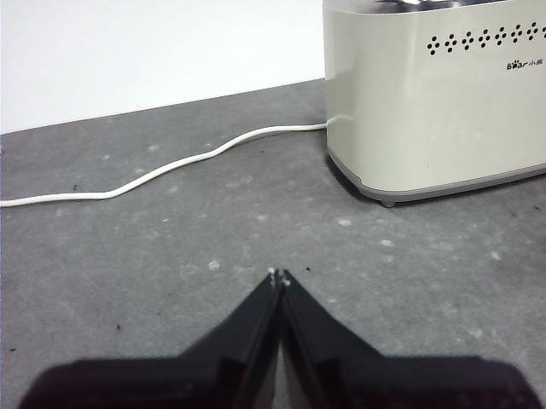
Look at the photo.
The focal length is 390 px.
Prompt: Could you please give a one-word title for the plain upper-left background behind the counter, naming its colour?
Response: White

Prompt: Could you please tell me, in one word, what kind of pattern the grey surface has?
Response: Speckled

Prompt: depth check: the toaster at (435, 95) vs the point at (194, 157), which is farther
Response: The point at (194, 157)

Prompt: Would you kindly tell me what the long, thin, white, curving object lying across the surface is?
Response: A power cord

